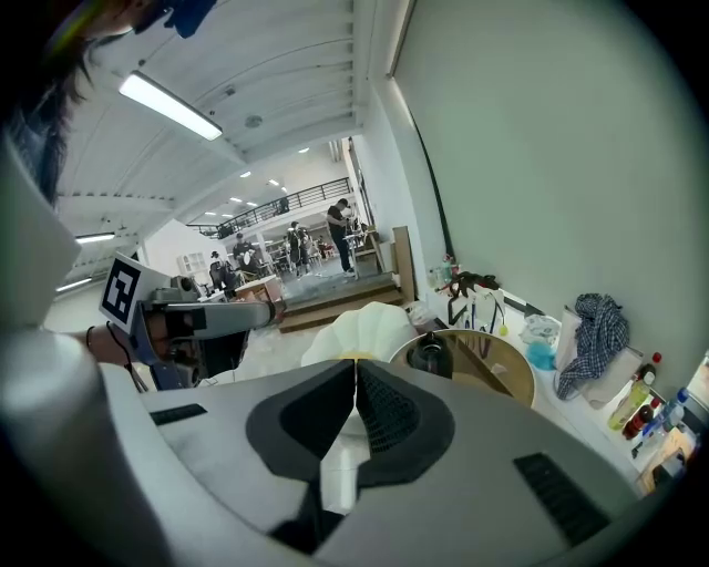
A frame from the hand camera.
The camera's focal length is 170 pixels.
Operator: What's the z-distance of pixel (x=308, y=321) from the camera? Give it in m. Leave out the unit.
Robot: 2.29
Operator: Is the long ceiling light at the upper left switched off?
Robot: No, it's lit.
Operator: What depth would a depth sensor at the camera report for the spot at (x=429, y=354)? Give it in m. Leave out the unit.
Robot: 0.47
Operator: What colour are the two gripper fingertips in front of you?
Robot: Your gripper fingertips are black.
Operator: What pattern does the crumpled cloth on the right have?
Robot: Checked, dark and light
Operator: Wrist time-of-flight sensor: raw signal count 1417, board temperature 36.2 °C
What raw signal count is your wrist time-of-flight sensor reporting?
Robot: My wrist time-of-flight sensor is reporting a raw signal count of 1417.
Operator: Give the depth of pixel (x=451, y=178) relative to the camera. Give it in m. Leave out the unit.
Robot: 1.05
